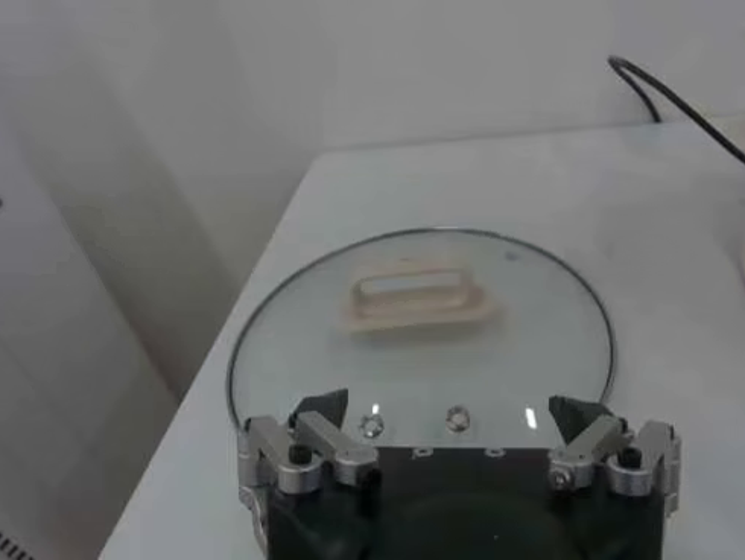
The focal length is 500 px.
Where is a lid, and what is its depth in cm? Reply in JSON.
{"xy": [443, 321], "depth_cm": 34.6}
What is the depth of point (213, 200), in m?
0.723
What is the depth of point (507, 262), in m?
0.438
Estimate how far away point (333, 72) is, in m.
0.616
